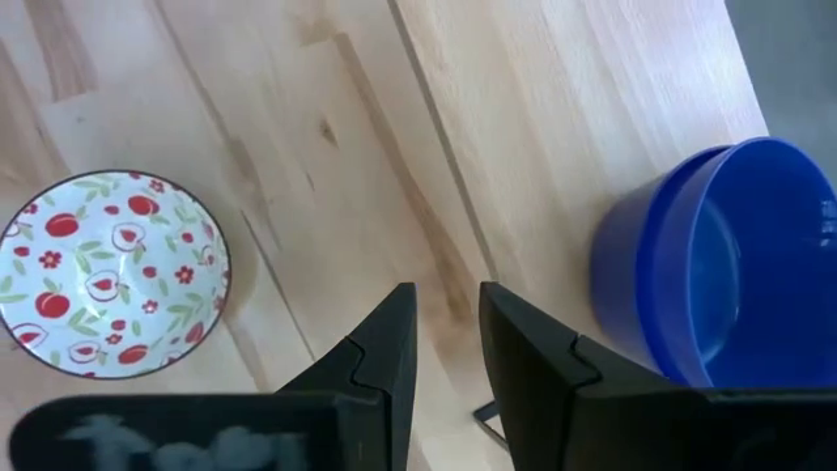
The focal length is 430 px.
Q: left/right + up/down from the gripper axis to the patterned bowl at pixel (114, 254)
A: Left: 212 mm and down: 55 mm
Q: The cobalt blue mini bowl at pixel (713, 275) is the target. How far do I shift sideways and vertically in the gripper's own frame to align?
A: Right: 150 mm and down: 44 mm
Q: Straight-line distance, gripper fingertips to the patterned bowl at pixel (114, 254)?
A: ~272 mm
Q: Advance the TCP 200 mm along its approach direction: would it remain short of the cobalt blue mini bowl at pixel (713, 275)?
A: No
